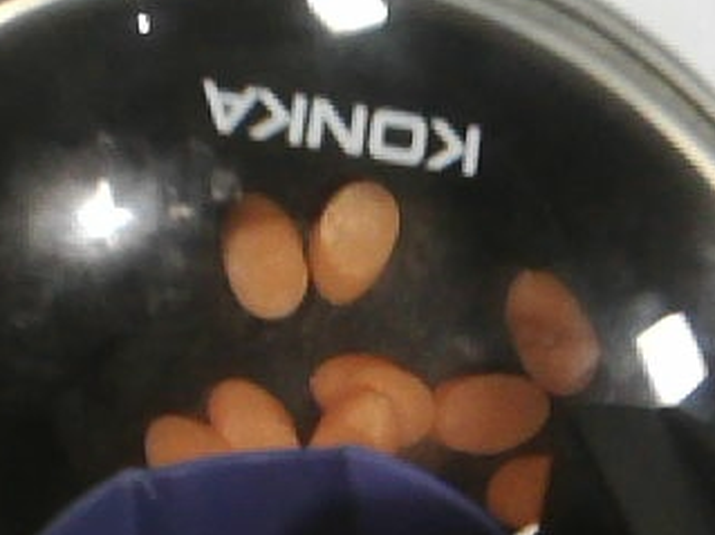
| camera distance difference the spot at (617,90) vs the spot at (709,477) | 0.110 m |
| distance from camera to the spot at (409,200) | 0.224 m |
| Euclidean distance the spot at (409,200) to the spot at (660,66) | 0.055 m |
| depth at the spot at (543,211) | 0.223 m |
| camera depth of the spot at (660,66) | 0.217 m |
